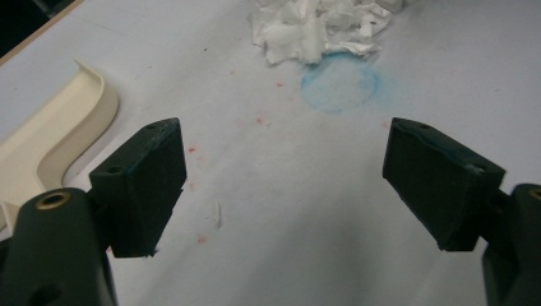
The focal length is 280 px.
Of pixel (193, 216) and pixel (212, 38), nearest the camera position is pixel (193, 216).
In camera coordinates, pixel (513, 115) has a depth of 12.6 cm.
From where the picture was taken, pixel (315, 168) is about 14.0 cm away.
When pixel (180, 72) and pixel (458, 86) are compared by distance to the camera, the closer is pixel (458, 86).
